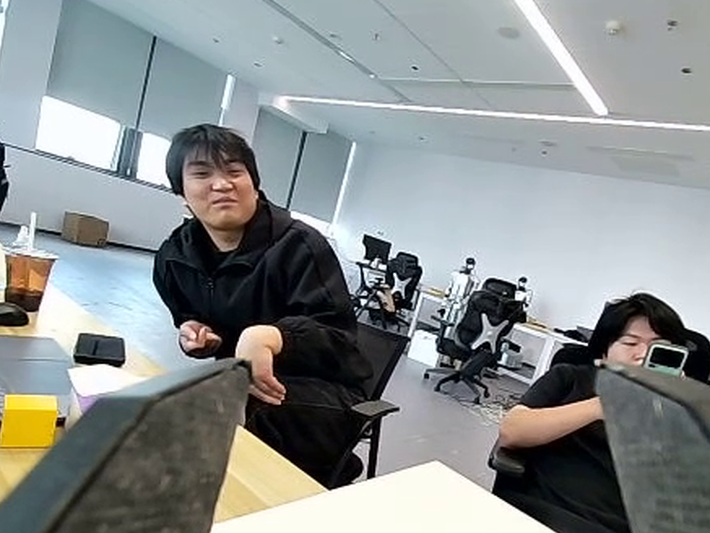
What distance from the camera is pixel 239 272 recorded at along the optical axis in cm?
116.5

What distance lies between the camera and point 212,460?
81mm

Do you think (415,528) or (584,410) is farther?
(584,410)

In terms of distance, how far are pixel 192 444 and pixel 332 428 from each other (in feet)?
3.564

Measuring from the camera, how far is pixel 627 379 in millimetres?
74

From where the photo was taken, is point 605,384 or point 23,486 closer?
point 23,486

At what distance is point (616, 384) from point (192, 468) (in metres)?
0.069

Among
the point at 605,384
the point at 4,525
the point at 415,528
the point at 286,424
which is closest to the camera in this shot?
the point at 4,525

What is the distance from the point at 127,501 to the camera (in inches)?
2.39

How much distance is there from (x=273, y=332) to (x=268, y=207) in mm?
347

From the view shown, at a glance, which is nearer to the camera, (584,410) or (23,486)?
(23,486)

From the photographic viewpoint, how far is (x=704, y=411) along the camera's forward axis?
0.058 meters

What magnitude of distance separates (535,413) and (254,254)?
2.487ft

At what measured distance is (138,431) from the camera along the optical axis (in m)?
0.064

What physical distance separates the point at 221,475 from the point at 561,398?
48.13 inches

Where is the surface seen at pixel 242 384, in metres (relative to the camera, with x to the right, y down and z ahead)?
(-0.021, 0.022, 0.094)

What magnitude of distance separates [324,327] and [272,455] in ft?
1.357

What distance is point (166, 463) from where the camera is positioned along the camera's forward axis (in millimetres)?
69

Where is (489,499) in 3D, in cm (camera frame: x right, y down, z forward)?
(20.2, 35.1, 68.8)

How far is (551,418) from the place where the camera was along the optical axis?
106.6 centimetres

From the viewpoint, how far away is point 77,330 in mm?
1001

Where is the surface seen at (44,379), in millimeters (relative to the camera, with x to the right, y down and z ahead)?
(-443, 166, 747)

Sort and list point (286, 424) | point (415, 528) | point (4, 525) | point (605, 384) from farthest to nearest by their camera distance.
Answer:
1. point (286, 424)
2. point (415, 528)
3. point (605, 384)
4. point (4, 525)
